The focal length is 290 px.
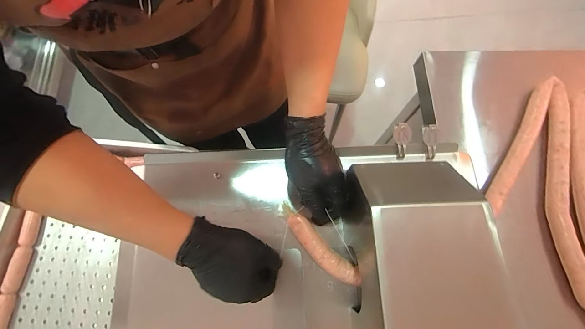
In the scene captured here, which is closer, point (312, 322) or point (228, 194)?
point (312, 322)

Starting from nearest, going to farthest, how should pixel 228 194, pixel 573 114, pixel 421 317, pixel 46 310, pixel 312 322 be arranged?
1. pixel 421 317
2. pixel 312 322
3. pixel 228 194
4. pixel 573 114
5. pixel 46 310

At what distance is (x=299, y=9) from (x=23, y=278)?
0.769 meters

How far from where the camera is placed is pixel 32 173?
0.261 metres

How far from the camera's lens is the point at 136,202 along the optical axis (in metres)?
0.297

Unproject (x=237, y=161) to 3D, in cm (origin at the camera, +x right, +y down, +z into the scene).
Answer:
(-8.6, -0.5, 45.3)

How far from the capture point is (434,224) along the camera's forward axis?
0.279 m

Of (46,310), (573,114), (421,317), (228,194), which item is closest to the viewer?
(421,317)

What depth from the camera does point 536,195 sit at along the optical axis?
0.469 m

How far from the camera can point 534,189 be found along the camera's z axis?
0.478 m

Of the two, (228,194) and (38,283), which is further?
(38,283)

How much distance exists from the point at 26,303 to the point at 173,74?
0.598 meters

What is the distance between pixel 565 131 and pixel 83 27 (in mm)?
689

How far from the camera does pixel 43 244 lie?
2.111ft

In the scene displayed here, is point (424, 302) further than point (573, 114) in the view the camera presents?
No

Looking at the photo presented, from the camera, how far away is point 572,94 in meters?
0.498

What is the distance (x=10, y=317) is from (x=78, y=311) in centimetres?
13.4

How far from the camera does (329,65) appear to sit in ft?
1.136

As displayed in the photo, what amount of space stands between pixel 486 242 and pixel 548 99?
379 mm

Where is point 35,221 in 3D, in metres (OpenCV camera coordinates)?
(-0.572, 0.126, 0.648)

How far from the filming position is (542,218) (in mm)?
454

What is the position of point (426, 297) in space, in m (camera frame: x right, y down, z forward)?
(0.119, 0.119, 0.259)

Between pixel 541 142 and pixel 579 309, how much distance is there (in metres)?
0.257
